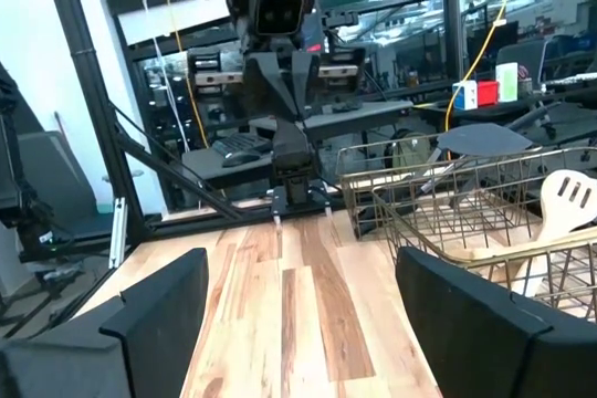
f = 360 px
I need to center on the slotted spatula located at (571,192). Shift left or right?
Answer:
Right
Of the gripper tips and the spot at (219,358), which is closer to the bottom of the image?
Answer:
The spot at (219,358)
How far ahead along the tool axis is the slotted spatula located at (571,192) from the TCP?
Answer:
About 29.1 cm
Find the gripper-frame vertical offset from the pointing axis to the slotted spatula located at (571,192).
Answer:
Down 8.2 cm
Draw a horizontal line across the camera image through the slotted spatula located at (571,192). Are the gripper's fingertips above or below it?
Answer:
Below
